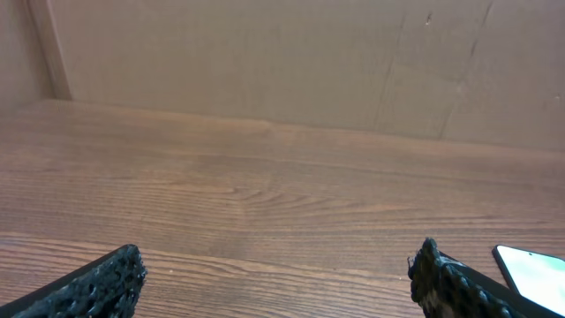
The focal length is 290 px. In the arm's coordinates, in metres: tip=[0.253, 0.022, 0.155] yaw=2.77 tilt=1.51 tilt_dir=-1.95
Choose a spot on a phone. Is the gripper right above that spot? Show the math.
Phone: at (532, 269)
Where the gripper would land: below the picture
Error right in the picture ≈ 0.287 m
Error up in the picture ≈ 0.144 m
Picture right, in the arm's axes = (cos(yaw), sin(yaw)) = (cos(2.77), sin(2.77)) = (-0.932, 0.363)
Picture up, in the arm's axes = (-sin(yaw), cos(yaw)) = (-0.363, -0.932)
Move = error right × picture right + error up × picture up = 0.287 × (-0.932, 0.363) + 0.144 × (-0.363, -0.932) = (-0.320, -0.030) m
Target = tip + move = (0.253, 0.022) + (-0.320, -0.030) = (-0.067, -0.008) m
Distance to move = √((-0.320)² + (-0.030)²) = 0.321 m
Lined up (within 0.02 m)? 0.321 ≥ 0.02, so no
